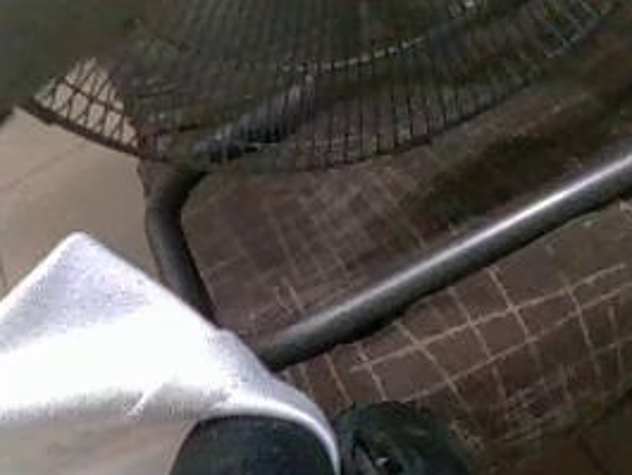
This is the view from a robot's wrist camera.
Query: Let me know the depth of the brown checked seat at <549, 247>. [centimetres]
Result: It's 60.9 cm away.
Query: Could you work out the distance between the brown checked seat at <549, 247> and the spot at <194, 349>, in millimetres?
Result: It's about 545 mm.
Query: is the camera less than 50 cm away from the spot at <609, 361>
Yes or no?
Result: no
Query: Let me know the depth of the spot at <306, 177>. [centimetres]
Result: Roughly 72.0 cm.
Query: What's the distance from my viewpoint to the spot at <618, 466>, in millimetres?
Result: Roughly 935 mm.
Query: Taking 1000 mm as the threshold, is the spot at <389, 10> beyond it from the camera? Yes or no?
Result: no
